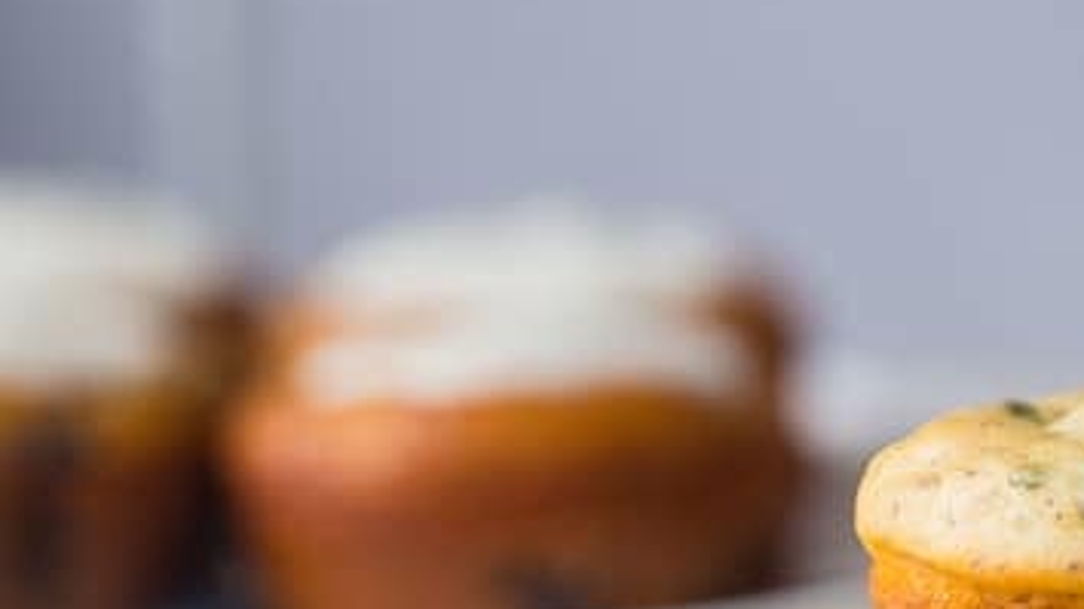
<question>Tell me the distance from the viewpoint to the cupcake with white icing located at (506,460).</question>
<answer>35.0 in</answer>
